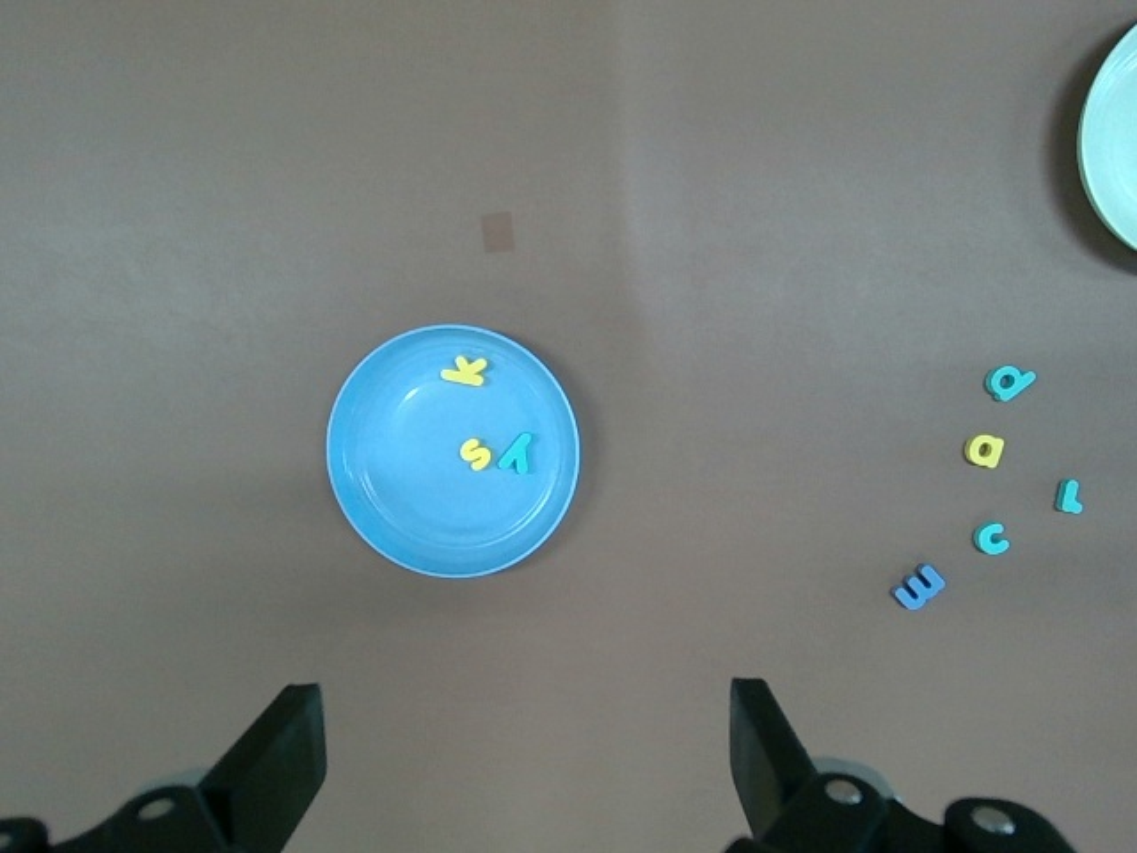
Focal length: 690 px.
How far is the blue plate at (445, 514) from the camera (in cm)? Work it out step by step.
Real size ~ 19.6 cm
Edges: (327, 451), (578, 451)
Apparent size = 578 - 327 = 251 px
Distance from the camera = focal length * real size / apparent size = 690 * 19.6 / 251 = 53.9 cm
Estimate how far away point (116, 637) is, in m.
0.588
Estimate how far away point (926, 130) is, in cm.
51.9
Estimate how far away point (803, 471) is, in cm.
55.1
